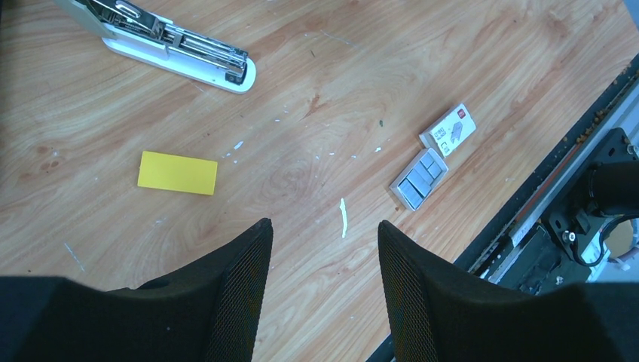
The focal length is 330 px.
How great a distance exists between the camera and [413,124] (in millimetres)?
319

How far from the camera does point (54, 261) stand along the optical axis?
20.8 centimetres

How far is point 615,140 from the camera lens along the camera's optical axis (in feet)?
1.403

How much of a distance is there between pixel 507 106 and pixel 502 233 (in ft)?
0.475

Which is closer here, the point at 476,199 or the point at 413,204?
the point at 413,204

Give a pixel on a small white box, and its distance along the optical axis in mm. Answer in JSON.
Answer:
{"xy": [449, 130], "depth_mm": 313}

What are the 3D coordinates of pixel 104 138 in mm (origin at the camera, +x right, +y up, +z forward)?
(-153, 32, 223)

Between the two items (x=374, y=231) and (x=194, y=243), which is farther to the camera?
(x=374, y=231)

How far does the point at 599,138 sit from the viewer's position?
428 millimetres

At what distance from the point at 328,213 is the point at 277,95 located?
108 mm

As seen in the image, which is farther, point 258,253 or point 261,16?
point 261,16

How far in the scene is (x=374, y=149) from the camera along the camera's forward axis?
0.301 metres

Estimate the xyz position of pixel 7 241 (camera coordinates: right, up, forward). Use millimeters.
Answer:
(-197, -36, 200)

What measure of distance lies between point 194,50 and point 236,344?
20.6 centimetres

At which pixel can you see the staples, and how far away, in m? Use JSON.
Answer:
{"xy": [419, 178], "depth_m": 0.303}

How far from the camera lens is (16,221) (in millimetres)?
202

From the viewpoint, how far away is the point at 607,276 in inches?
16.13

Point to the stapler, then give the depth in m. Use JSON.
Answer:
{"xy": [178, 49], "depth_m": 0.222}

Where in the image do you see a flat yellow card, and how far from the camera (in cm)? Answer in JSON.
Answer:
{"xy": [178, 173], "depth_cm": 22.8}

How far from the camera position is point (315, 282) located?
0.271 metres

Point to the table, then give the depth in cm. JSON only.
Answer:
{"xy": [316, 98], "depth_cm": 28.4}

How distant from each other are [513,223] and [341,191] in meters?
0.224
